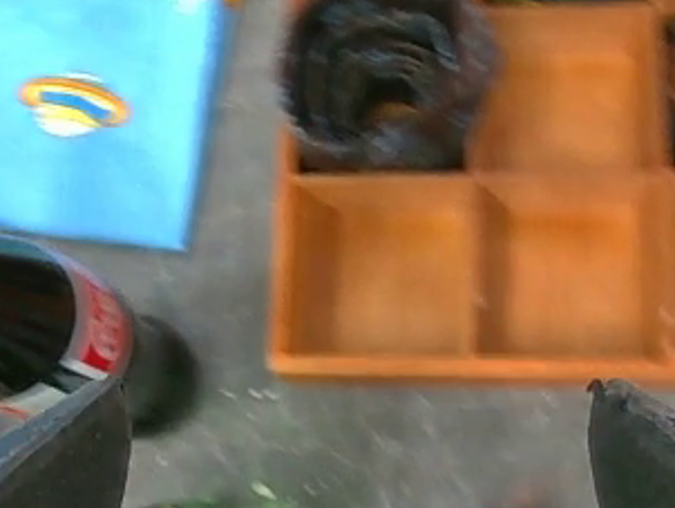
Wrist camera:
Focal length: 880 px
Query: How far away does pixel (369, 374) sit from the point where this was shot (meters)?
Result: Around 0.38 m
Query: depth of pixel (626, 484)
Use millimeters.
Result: Around 126 mm
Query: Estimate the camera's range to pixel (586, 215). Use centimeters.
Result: Around 42 cm
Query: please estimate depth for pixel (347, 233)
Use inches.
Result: Around 17 in
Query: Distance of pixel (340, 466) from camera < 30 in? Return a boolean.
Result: True
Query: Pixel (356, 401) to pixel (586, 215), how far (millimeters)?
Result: Around 144 mm
